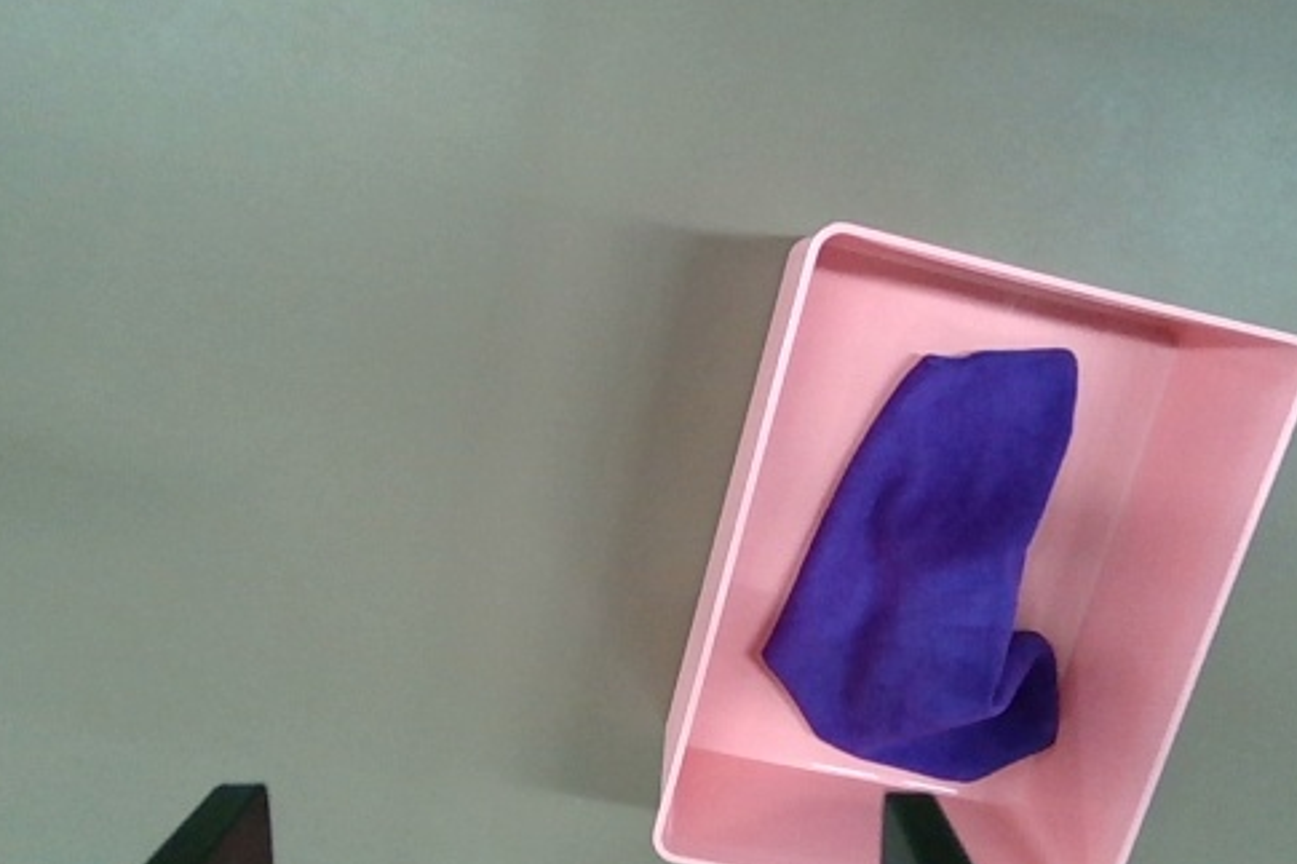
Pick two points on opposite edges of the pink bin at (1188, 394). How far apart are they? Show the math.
Actual size ≈ 24.1 cm
Opposite edges: (720, 530), (1201, 655)
Apparent size = √((1201 - 720)² + (655 - 530)²) = 497 px
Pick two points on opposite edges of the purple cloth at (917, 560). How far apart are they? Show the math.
Actual size ≈ 24.0 cm
Opposite edges: (906, 766), (928, 357)
Apparent size = √((928 - 906)² + (766 - 357)²) = 410 px
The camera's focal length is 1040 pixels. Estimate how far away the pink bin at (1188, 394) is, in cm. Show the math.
Distance = focal length × actual size / apparent size = 1040 × 24.1 / 497 = 50.4 cm
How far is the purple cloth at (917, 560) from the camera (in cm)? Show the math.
Distance = focal length × actual size / apparent size = 1040 × 24.0 / 410 = 60.9 cm
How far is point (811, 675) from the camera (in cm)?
58.7
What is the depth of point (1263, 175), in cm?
54.1
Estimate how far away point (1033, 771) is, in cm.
61.6
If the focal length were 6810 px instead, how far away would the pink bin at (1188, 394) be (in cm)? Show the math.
Distance = focal length × actual size / apparent size = 6810 × 24.1 / 497 = 330.2 cm
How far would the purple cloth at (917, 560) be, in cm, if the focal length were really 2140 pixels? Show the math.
Distance = focal length × actual size / apparent size = 2140 × 24.0 / 410 = 125.3 cm
